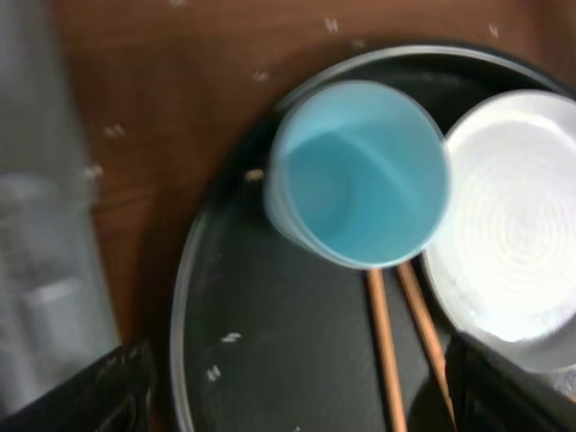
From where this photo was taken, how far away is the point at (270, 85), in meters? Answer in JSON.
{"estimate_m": 0.243}

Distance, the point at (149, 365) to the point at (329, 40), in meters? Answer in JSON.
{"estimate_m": 0.228}

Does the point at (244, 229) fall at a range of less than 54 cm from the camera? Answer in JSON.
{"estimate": true}

